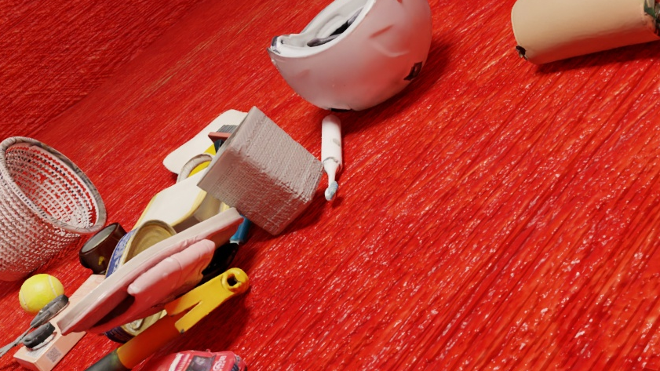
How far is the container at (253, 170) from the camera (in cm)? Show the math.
Edges: (224, 143), (309, 205)
True span: about 12.3 cm
Apparent span = sqrt((309 - 224)^2 + (205 - 143)^2) = 105 px
Focal length: about 720 px
Distance from the camera = focal length * true span / apparent span = 720 * 12.3 / 105 = 84.3 cm
